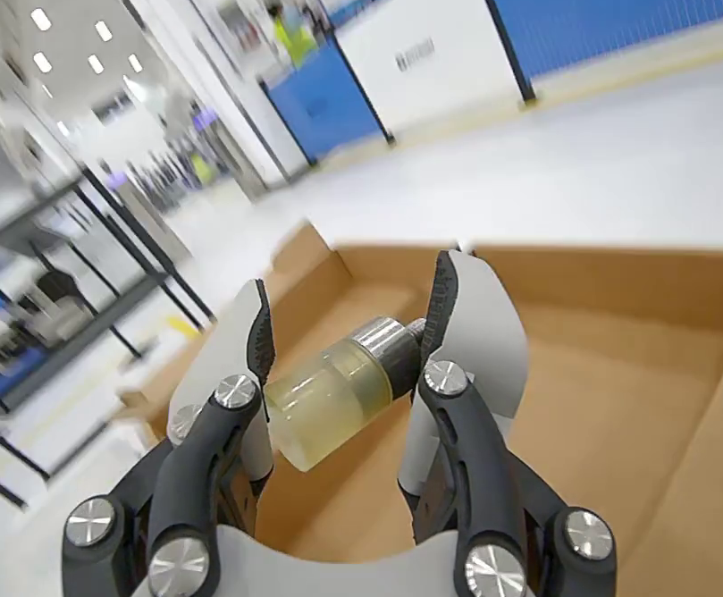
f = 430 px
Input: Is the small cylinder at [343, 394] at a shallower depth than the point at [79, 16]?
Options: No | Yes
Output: Yes
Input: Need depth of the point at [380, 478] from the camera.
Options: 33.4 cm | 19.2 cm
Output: 33.4 cm
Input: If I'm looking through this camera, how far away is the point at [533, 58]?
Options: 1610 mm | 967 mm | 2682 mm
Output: 2682 mm
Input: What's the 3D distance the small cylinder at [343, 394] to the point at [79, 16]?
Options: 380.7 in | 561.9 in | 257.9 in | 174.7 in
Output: 257.9 in
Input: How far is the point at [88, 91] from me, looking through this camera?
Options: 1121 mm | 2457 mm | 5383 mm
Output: 5383 mm
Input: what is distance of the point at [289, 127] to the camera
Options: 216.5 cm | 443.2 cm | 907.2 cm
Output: 443.2 cm
